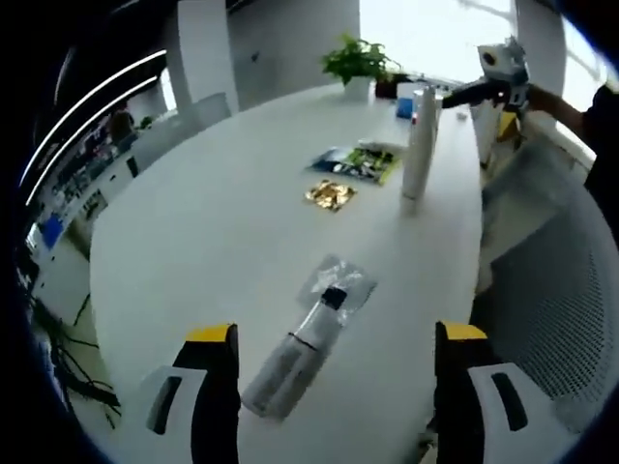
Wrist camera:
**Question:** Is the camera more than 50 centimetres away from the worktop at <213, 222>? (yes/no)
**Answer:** No.

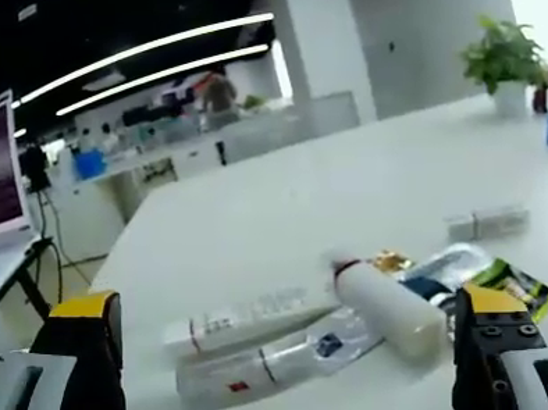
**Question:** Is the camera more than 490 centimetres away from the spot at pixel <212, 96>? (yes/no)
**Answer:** No.

